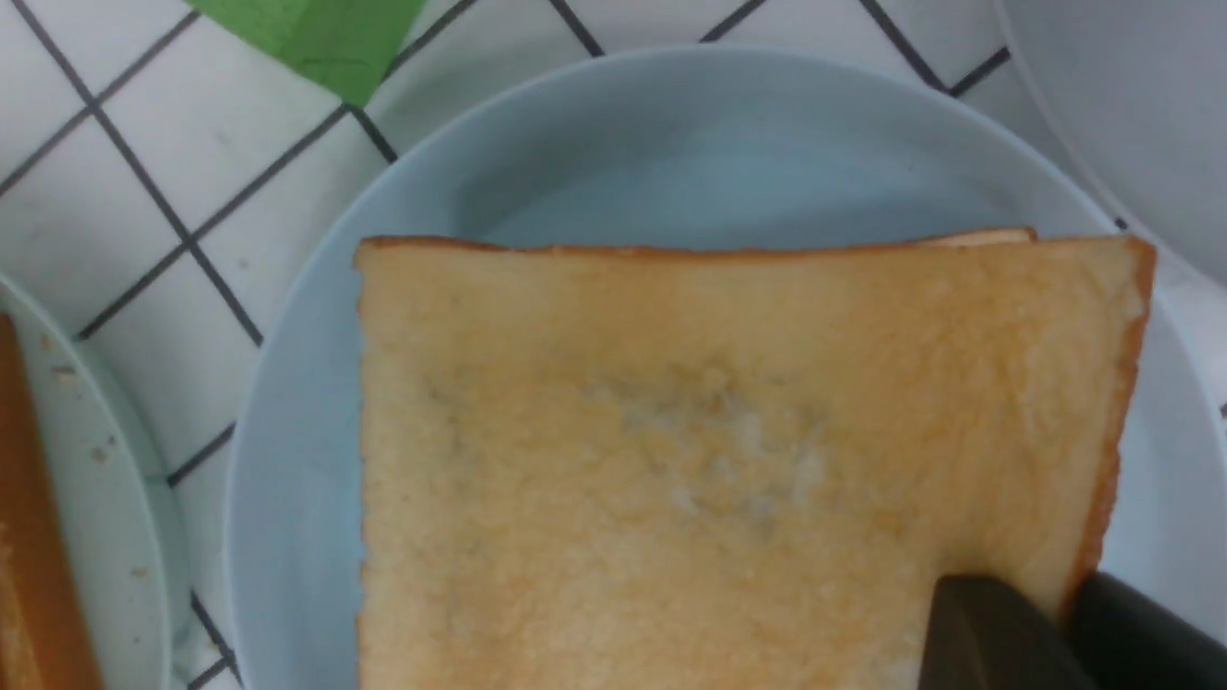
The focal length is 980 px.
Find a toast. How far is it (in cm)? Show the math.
Position in the image: (701, 443)
Edge pixels: (364, 513), (1109, 508)
Size in the image = √((1109 − 364)² + (513 − 508)²) = 745 px
Actual size ≈ 9.8 cm
Distance = focal length × actual size / size in the image = 980 × 9.8 / 745 = 12.9 cm
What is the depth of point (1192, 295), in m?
0.20
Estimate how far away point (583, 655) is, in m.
0.13
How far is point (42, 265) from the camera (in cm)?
24.5
